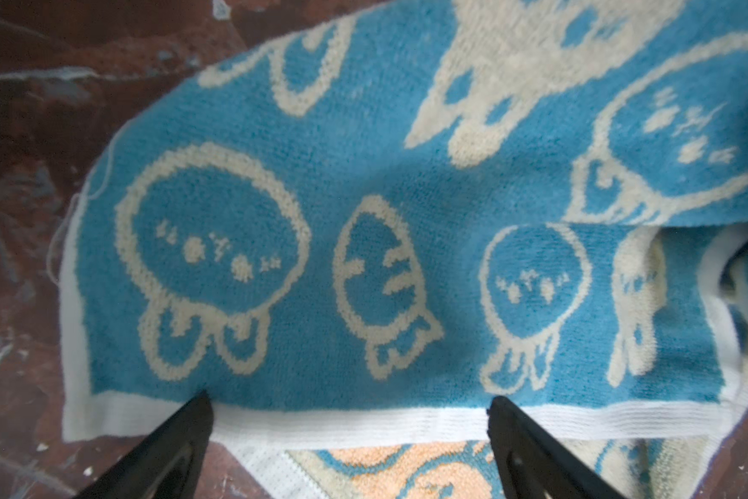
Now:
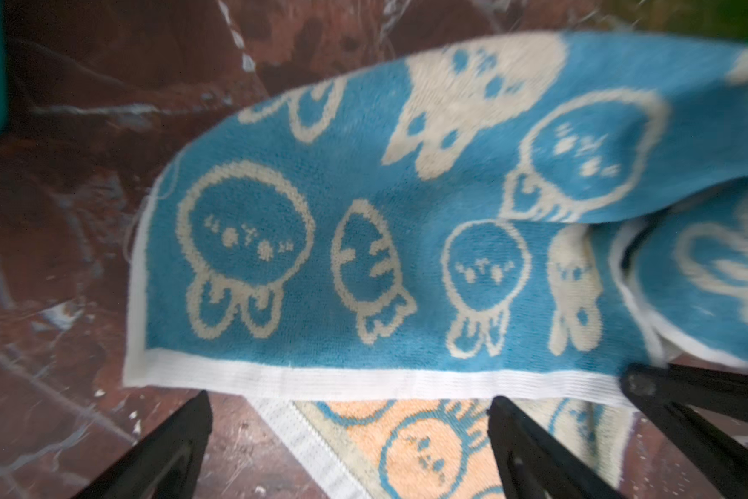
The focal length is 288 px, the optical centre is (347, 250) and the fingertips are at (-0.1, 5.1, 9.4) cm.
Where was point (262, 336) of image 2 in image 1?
[245, 371]
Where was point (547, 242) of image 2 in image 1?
[613, 248]
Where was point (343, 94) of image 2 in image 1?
[351, 41]
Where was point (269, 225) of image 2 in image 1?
[245, 234]
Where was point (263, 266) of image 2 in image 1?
[240, 289]
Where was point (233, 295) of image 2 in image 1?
[204, 324]
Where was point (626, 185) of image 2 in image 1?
[745, 176]
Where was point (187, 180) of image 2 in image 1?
[127, 171]
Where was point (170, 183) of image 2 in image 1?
[103, 176]
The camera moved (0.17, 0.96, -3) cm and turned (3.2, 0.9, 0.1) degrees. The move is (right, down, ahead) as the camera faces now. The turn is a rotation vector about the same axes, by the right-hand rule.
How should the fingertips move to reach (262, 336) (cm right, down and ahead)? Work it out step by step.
Same point in image 1: (245, 371)
Lens distortion: small
Corrected for the turn = (245, 371) rotated by (-3.2, -0.9, -0.1) degrees = (237, 391)
Disparity in y = 391 - 336 = 55 px
Pixels from centre = 391 - 250 = 141 px
Depth = (focal length * move down - pixels from centre * move ahead) / disparity = (288 * 0.96 - 141 * (-3)) / 55 = (276.48 - (-423)) / 55 = 699.48 / 55 = 12.7 cm
Right of the camera ~ -3.7 cm
Down from the camera ~ 3.5 cm
From the fingertips = (right, down, depth) - fingertips = (-3.7, 3.5, 12.7) - (-0.1, 5.1, 9.4) = (-3.6, -1.6, 3.3) cm
Between the fingers? no
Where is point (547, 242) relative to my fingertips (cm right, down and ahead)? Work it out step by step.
Same point in image 1: (613, 248)
Lens distortion: small
Corrected for the turn = (613, 248) rotated by (-3.2, -0.9, -0.1) degrees = (605, 264)
Disparity in x = 605 - 547 = 58 px
Pixels from centre = 605 - 347 = 258 px
Depth = (focal length * move right - pixels from centre * move ahead) / disparity = (288 * 0.17 - 258 * (-3)) / 58 = (48.96 - (-774)) / 58 = 822.96 / 58 = 14.2 cm
Right of the camera = (x - centre x) * depth / focal length = (547 - 347) * 14.2 / 288 = 9.9 cm
Down from the camera = (y - centre y) * depth / focal length = (242 - 250) * 14.2 / 288 = -0.4 cm
From the fingertips = (right, down, depth) - fingertips = (9.9, -0.4, 14.2) - (-0.1, 5.1, 9.4) = (10.0, -5.5, 4.8) cm
Between the fingers? no
